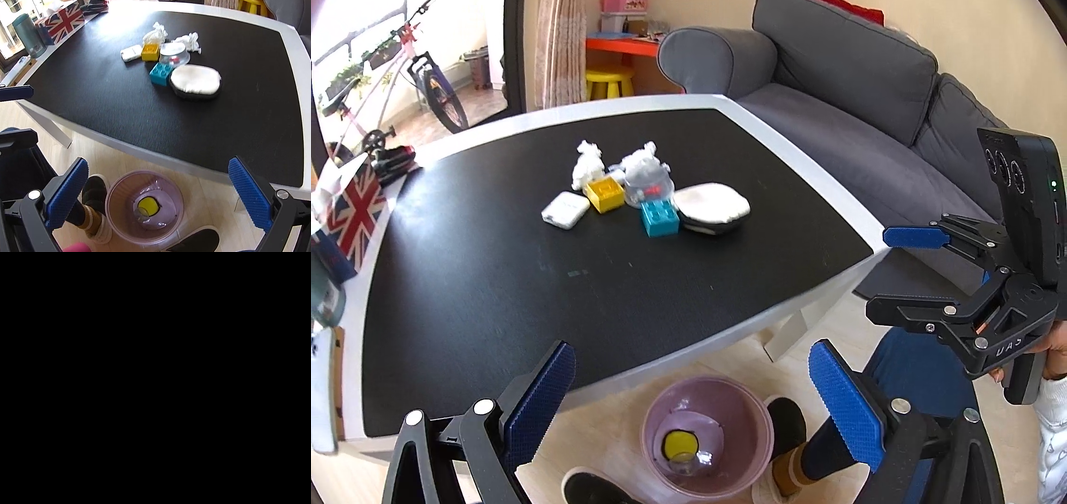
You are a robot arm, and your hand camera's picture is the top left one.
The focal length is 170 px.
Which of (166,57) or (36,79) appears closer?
(166,57)

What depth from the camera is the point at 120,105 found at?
0.921ft

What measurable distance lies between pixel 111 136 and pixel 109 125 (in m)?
0.019

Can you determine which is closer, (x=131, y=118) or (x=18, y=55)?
(x=131, y=118)

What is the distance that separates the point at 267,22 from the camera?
38.9 centimetres

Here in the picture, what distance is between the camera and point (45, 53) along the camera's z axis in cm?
44.3

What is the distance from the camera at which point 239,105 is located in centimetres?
25.1

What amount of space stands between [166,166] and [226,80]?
0.182 metres

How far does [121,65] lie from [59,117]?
0.164 meters

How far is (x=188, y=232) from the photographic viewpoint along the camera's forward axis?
1.744 feet

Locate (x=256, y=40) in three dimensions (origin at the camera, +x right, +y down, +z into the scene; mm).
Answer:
(257, -210, 339)

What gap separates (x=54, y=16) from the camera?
398 mm

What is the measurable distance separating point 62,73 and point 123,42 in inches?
6.68

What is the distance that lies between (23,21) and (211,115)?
564 mm

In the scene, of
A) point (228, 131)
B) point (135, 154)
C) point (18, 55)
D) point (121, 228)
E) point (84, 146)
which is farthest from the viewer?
point (18, 55)

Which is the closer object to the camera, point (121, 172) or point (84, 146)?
point (121, 172)

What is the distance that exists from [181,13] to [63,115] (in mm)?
444

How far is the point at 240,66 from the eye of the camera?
295 mm

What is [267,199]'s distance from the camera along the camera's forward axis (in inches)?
2.55

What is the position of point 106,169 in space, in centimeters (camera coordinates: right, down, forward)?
(-20.6, 18.9, 70.2)

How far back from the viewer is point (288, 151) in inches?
7.80

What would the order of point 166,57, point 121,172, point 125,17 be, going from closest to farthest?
point 166,57
point 125,17
point 121,172

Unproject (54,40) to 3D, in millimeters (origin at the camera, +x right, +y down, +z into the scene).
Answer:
(-339, -276, 448)
